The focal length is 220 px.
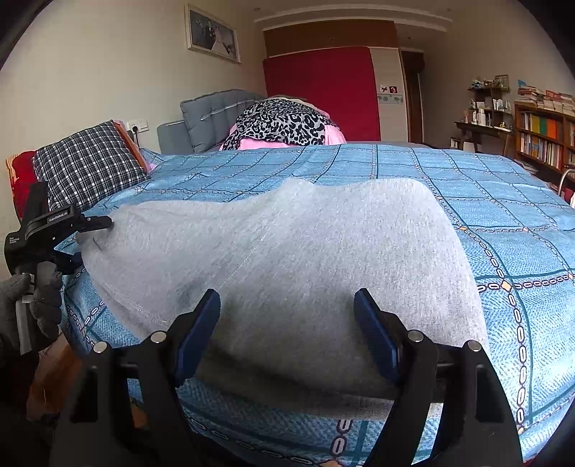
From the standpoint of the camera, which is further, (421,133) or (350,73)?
(421,133)

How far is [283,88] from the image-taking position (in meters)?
3.17

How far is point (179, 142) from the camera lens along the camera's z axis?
1.34 metres

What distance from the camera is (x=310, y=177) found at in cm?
49.1

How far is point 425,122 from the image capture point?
412.9 cm

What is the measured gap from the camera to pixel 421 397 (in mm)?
41

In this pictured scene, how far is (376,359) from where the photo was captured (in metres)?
0.08

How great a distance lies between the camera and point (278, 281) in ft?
0.51

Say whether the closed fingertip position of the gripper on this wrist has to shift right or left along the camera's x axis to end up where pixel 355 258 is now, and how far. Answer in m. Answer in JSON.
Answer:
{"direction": "right", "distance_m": 0.052}

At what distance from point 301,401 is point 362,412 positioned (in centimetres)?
3.2

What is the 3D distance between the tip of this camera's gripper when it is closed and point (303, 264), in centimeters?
4.3

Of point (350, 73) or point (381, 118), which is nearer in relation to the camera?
point (350, 73)

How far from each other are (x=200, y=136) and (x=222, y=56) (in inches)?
55.18

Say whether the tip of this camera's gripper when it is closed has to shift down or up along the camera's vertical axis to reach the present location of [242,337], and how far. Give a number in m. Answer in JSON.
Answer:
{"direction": "down", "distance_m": 0.025}

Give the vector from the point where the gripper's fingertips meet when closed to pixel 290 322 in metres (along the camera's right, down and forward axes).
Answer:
(0.002, 0.016, -0.004)

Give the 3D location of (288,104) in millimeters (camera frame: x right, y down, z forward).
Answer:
(23, -922, 1371)

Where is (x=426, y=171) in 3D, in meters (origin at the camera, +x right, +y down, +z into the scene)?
(0.372, -0.167, 0.477)

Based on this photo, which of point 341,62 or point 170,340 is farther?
point 341,62

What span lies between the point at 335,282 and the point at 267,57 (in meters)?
4.38

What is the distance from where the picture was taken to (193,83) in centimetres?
151.8

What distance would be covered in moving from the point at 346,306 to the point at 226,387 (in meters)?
0.09

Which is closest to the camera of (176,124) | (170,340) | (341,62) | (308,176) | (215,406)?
(170,340)

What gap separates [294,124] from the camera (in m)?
1.10

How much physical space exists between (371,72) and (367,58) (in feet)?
0.88

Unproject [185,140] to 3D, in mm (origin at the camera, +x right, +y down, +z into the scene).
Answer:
(-724, -683, 1384)

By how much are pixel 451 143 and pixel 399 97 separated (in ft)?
4.02

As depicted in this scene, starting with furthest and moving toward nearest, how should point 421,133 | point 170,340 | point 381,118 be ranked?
point 421,133 → point 381,118 → point 170,340
